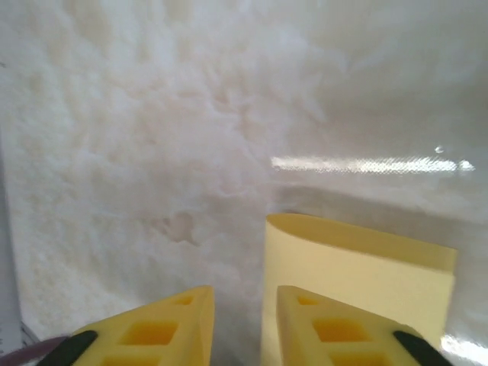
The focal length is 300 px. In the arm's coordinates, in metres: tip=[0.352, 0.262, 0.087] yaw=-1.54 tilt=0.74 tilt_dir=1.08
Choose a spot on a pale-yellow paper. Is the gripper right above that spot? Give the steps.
Pale-yellow paper: at (392, 276)
Where the gripper would land: (323, 251)
Offset right in the picture ≈ 0.030 m
Offset up in the picture ≈ -0.006 m
Picture right, in the arm's axes = (cos(yaw), sin(yaw)) = (cos(-1.54), sin(-1.54)) = (0.031, -1.000)
Picture up, in the arm's axes = (-sin(yaw), cos(yaw)) = (1.000, 0.031)
Move = offset right × picture right + offset up × picture up = 0.030 × (0.031, -1.000) + (-0.006) × (1.000, 0.031) = (-0.005, -0.030) m
Goal = tip + move = (0.352, 0.262) + (-0.005, -0.030) = (0.347, 0.232) m
Length of the move = √((-0.005)² + (-0.030)²) = 0.030 m
Lined up (within 0.02 m)? 0.030 ≥ 0.02, so no
